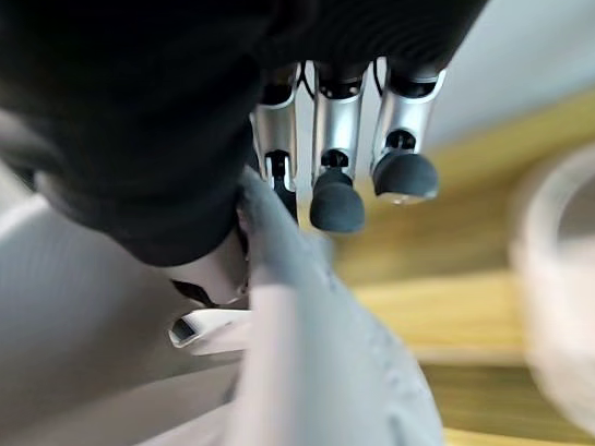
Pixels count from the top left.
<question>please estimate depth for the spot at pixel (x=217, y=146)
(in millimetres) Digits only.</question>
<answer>62</answer>
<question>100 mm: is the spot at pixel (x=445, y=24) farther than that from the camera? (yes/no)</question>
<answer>no</answer>
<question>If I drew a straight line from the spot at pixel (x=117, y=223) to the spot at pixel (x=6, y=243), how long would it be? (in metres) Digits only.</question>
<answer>0.06</answer>
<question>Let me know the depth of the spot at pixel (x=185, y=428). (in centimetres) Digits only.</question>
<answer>10</answer>
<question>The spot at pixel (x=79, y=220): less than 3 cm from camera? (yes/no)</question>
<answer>no</answer>
